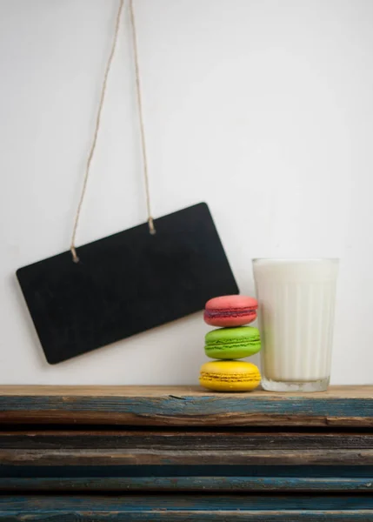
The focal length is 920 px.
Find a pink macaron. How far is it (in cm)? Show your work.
Position in the image: (230, 311)
Endpoints: (204, 313), (256, 308)
Span in pixels = √((256 − 204)² + (313 − 308)²) = 52 px
Real span ≈ 4.1 cm
Depth = focal length × real span ÷ span in pixels = 920 × 4.1 ÷ 52 = 72.5 cm
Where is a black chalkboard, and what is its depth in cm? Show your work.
Position in the image: (126, 283)
Endpoints: (32, 319), (222, 246)
Span in pixels = √((222 − 32)² + (319 − 246)²) = 204 px
Real span ≈ 17.9 cm
Depth = focal length × real span ÷ span in pixels = 920 × 17.9 ÷ 204 = 80.7 cm
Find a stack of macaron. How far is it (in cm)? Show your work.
Position in the image: (230, 344)
Endpoints: (229, 391), (232, 296)
Span in pixels = √((232 − 229)² + (391 − 296)²) = 95 px
Real span ≈ 7.4 cm
Depth = focal length × real span ÷ span in pixels = 920 × 7.4 ÷ 95 = 71.7 cm
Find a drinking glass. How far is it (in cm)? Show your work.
Position in the image: (296, 323)
Endpoints: (296, 260), (296, 391)
Span in pixels = 391 − 260 = 131 px
Real span ≈ 10.4 cm
Depth = focal length × real span ÷ span in pixels = 920 × 10.4 ÷ 131 = 73.0 cm
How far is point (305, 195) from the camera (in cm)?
81.9
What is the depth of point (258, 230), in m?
0.818
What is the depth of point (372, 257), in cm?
81.4
